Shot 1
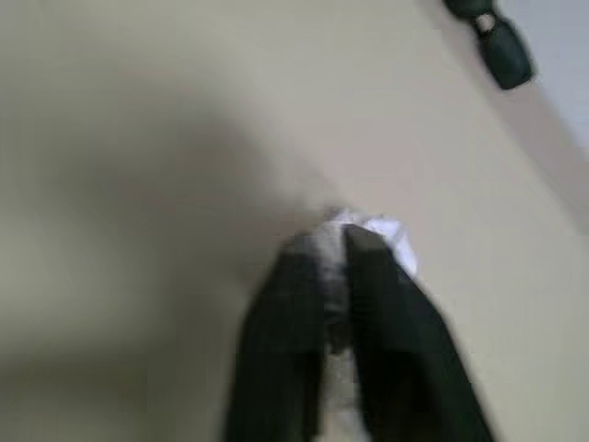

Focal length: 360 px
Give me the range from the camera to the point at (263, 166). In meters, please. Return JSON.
{"answer_m": 0.128}
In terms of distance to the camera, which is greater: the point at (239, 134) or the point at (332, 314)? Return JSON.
{"answer": "point at (239, 134)"}
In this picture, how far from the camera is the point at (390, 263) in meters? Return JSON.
{"answer_m": 0.074}
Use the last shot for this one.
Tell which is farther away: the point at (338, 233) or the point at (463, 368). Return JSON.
{"answer": "point at (338, 233)"}
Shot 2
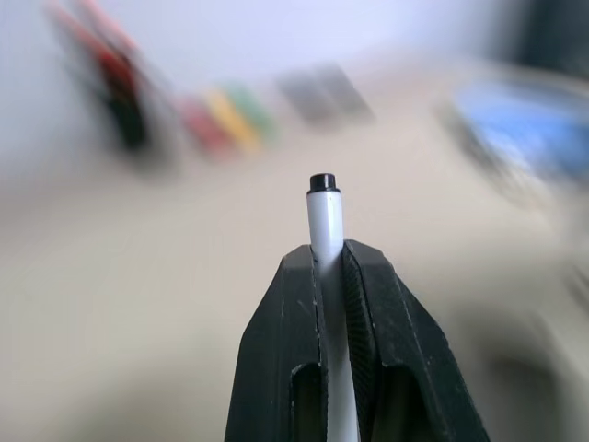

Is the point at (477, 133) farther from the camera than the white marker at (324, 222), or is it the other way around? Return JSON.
{"answer": "point at (477, 133)"}
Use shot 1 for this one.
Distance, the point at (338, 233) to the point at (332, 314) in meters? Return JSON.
{"answer_m": 0.021}
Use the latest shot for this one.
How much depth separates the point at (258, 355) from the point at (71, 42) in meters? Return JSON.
{"answer_m": 0.400}
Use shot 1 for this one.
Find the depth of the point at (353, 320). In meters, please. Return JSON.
{"answer_m": 0.071}
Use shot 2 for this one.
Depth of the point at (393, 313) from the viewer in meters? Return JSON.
{"answer_m": 0.067}
